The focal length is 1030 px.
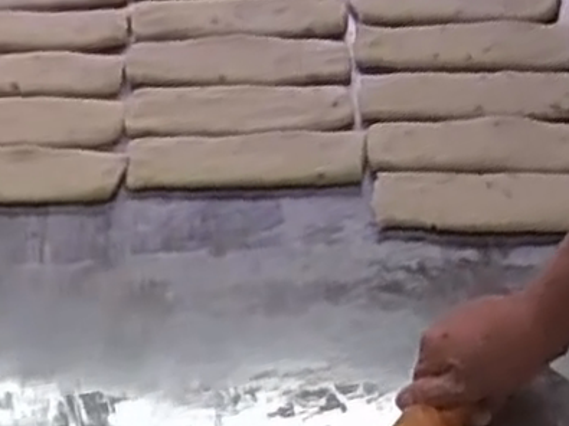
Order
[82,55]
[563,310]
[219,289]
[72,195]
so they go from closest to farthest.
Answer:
[563,310] < [219,289] < [72,195] < [82,55]

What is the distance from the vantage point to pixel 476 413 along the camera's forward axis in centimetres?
68.2

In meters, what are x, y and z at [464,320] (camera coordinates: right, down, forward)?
(0.118, 0.070, 0.668)

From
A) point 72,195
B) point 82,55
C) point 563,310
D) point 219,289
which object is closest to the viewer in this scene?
point 563,310

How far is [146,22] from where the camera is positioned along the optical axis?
997 mm

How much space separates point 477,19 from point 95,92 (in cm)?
36.1

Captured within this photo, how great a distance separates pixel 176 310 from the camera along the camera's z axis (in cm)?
78.9

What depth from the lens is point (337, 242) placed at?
2.700 ft

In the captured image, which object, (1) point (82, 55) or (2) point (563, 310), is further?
(1) point (82, 55)

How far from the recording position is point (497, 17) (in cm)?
95.8

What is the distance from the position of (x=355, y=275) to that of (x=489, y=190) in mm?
132

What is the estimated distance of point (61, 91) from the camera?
3.181 feet

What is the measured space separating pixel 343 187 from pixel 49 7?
0.376 meters

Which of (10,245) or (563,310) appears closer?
(563,310)

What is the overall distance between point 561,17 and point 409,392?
0.438 metres

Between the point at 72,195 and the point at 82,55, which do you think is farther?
the point at 82,55

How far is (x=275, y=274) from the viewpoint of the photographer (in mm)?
809

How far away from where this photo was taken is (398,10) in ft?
3.204

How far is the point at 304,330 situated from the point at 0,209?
0.949 feet

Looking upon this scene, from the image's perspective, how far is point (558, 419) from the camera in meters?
0.697

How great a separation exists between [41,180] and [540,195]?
1.389ft

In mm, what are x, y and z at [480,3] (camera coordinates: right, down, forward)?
(187, -200, 975)

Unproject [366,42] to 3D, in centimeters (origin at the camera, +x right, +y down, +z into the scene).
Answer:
(7.6, -15.8, 95.2)
